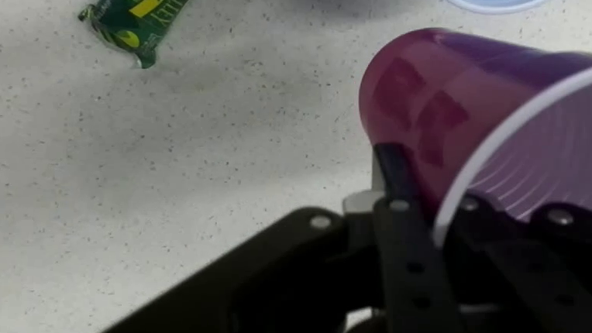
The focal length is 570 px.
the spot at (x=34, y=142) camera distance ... 383 millimeters
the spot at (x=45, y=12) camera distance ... 337 millimeters
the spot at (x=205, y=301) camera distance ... 100 millimeters
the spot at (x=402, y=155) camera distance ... 159 millimeters
